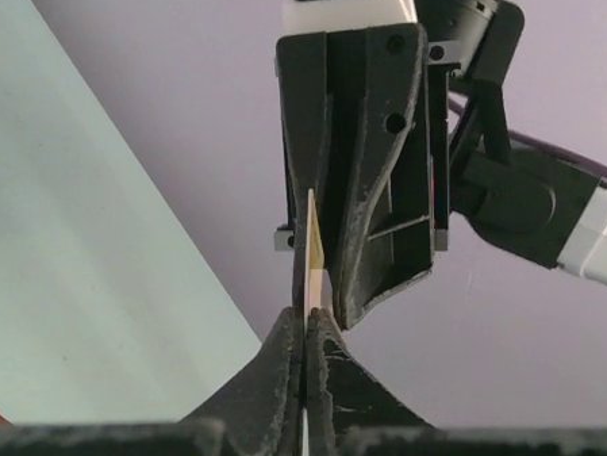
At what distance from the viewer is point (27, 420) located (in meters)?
0.332

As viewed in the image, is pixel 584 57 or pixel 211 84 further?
pixel 211 84

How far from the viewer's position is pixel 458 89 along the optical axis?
31.4 centimetres

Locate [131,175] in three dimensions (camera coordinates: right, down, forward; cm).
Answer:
(-19.2, -5.9, 65.7)

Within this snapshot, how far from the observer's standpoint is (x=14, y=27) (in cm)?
62.7

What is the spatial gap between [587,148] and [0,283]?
0.594 meters

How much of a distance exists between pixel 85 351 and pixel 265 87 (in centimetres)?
41.6

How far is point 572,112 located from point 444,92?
1.578 ft

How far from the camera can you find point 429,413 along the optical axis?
0.720 metres

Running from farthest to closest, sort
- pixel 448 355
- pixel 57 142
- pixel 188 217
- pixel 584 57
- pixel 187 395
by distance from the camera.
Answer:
pixel 188 217, pixel 448 355, pixel 584 57, pixel 57 142, pixel 187 395

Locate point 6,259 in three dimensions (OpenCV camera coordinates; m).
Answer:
(-0.205, 0.022, 0.401)

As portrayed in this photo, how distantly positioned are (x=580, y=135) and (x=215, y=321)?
1.483 ft

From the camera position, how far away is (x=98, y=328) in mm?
441

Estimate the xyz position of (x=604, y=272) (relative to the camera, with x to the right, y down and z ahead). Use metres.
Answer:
(0.169, 0.025, 0.321)

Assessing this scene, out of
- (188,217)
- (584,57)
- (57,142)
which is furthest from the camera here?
(188,217)

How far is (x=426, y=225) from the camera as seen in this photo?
0.228 meters

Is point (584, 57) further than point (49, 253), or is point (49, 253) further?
point (584, 57)

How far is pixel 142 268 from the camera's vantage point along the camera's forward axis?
0.551 metres

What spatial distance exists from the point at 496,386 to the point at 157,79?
57.1 centimetres

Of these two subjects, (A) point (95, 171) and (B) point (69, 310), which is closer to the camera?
(B) point (69, 310)

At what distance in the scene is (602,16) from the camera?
0.633 m

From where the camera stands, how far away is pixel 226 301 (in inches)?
26.38

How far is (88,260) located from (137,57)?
36.2cm
